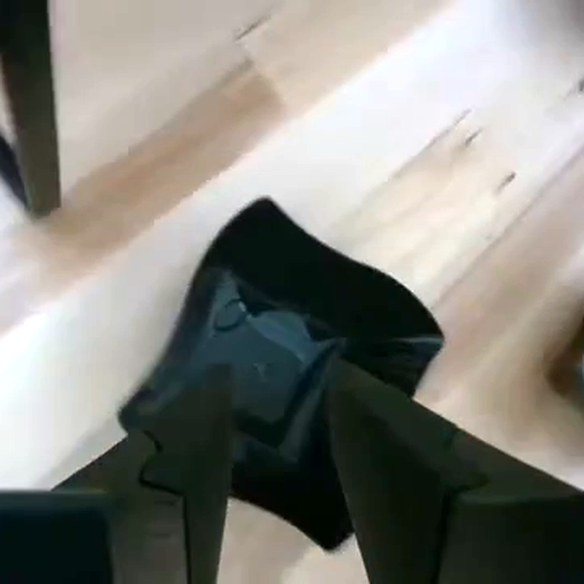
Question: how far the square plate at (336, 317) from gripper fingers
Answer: 65mm

